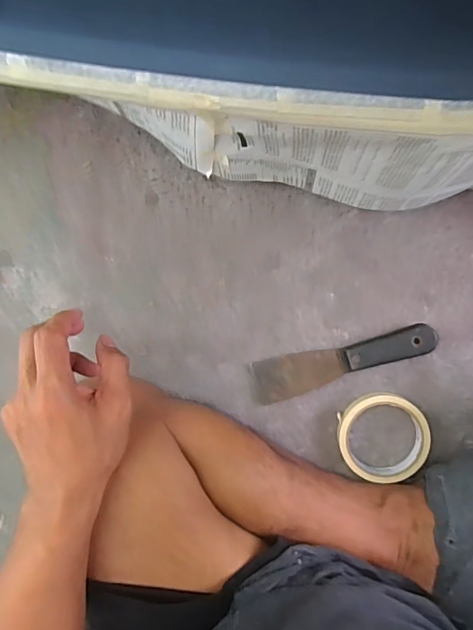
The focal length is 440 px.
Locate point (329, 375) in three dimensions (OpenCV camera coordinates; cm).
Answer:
(10.3, 6.6, 48.9)

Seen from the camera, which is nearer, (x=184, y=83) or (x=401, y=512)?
(x=184, y=83)

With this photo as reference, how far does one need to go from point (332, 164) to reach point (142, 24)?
0.184 metres

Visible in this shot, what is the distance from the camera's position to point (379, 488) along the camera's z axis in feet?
1.537

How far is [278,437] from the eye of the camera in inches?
19.92

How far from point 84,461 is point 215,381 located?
207 mm

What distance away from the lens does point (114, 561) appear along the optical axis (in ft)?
1.160

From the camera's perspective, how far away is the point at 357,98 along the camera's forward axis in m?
0.283

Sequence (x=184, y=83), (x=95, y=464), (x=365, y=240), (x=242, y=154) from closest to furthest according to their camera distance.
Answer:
(x=184, y=83) < (x=95, y=464) < (x=242, y=154) < (x=365, y=240)

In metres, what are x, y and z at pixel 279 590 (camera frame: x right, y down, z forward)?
(0.035, 0.224, 0.362)

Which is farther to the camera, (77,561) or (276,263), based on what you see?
(276,263)

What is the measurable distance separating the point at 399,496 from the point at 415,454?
0.174 feet

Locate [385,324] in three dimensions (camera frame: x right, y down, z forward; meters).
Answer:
(0.164, 0.010, 0.490)

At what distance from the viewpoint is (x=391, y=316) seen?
19.31 inches

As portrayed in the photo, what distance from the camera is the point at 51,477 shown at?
0.313m

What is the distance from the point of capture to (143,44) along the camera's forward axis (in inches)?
11.25

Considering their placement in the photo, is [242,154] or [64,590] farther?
[242,154]

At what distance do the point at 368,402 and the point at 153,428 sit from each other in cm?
23.5

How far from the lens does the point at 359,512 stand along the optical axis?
0.438m

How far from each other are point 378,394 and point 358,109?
305 millimetres

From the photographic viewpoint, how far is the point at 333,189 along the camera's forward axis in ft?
1.409

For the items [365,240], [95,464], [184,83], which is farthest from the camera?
[365,240]

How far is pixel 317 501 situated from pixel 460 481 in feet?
0.445
